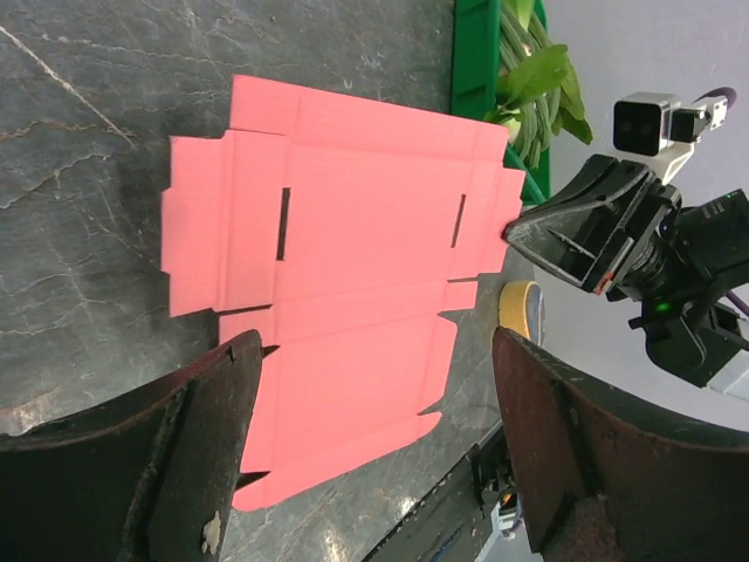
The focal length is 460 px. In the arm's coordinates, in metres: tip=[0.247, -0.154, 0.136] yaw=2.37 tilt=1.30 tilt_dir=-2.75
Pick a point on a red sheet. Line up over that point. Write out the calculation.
Red sheet: at (331, 219)
Going straight down, the gripper lands at: (156, 355)
Error right in the image: about 0.039 m
Error up in the image: about 0.065 m
Image right, in the arm's axes = (cos(yaw), sin(yaw)) = (cos(2.37), sin(2.37)) = (-0.717, 0.697)
Image up, in the arm's axes = (-sin(yaw), cos(yaw)) = (-0.697, -0.717)
Move = error right * image right + error up * image up = 0.039 * (-0.717, 0.697) + 0.065 * (-0.697, -0.717) = (-0.073, -0.019) m
New position = tip + move = (0.247, -0.154) + (-0.073, -0.019) = (0.174, -0.173) m
Distance to move = sqrt((-0.073)^2 + (-0.019)^2) = 0.075 m
Lined up before moving (within 0.02 m)? 0.075 >= 0.02, so no
